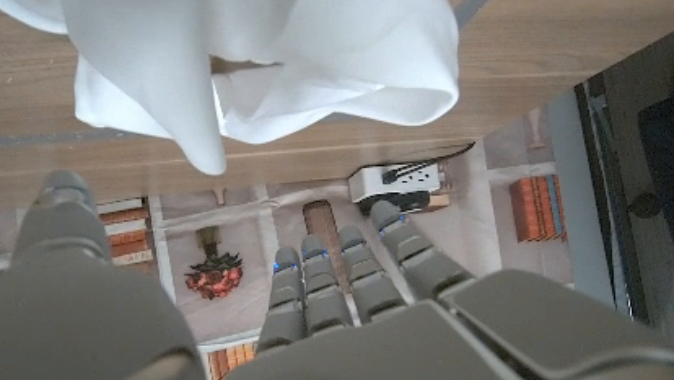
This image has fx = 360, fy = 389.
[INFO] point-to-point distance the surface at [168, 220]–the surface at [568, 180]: 1731 millimeters
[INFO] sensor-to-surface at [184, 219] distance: 598 millimeters
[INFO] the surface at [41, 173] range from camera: 412 millimeters
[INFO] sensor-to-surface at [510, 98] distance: 486 millimeters
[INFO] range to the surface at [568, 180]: 1764 millimeters
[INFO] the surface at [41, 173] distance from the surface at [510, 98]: 585 millimeters
